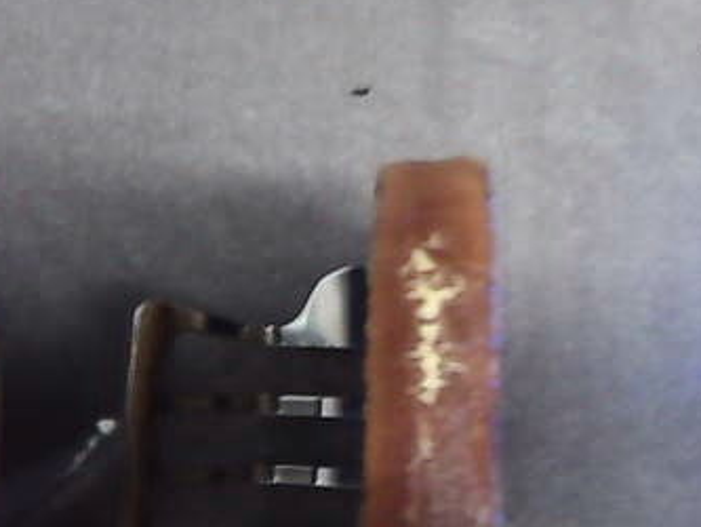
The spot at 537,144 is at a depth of 27.1 cm.
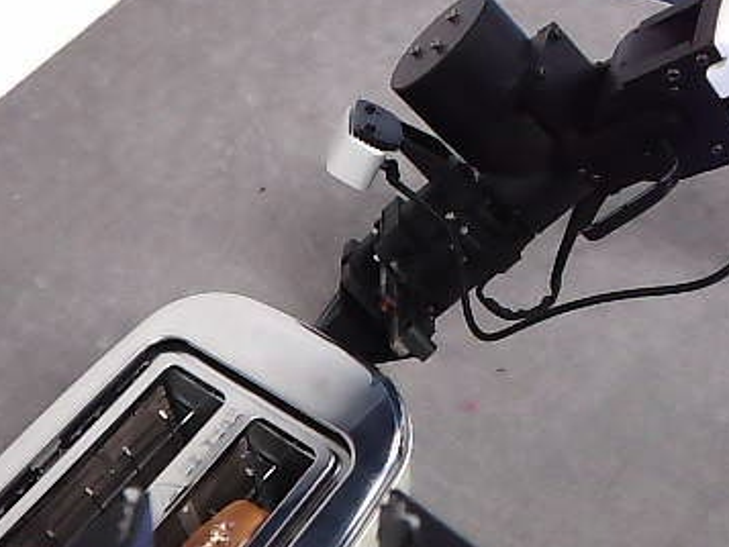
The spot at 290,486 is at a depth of 41.2 cm.
